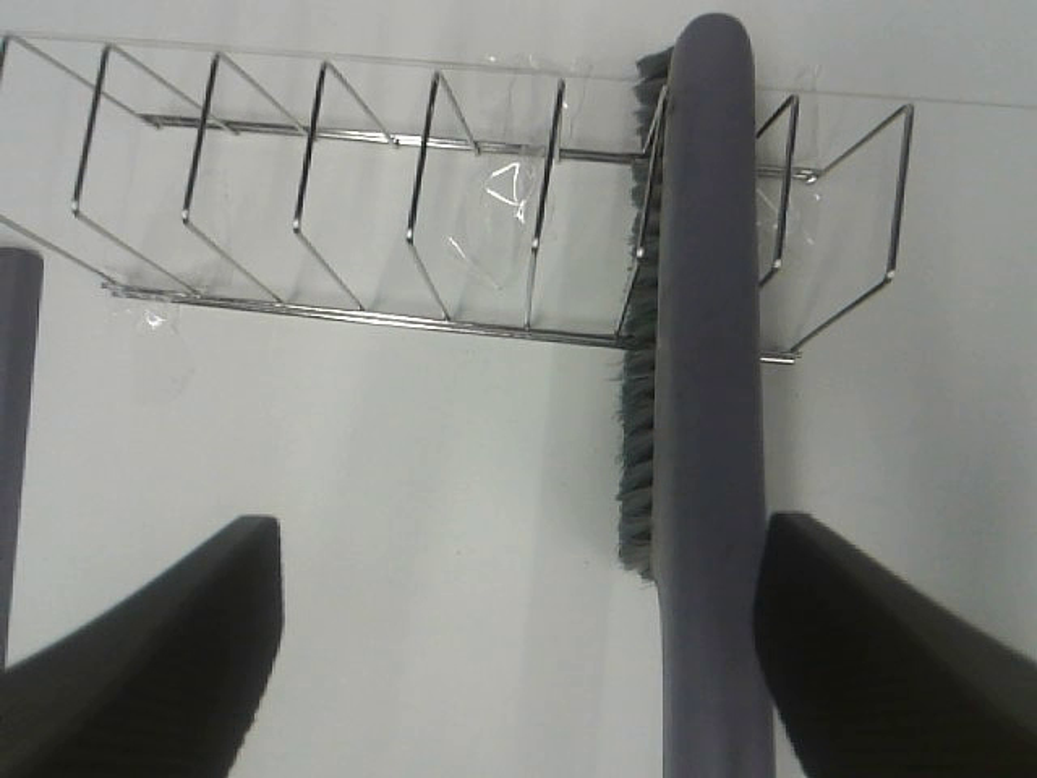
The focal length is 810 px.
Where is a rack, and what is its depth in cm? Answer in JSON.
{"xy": [156, 290], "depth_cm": 37.9}
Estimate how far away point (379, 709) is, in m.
0.350
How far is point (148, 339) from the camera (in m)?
0.377
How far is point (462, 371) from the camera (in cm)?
37.0
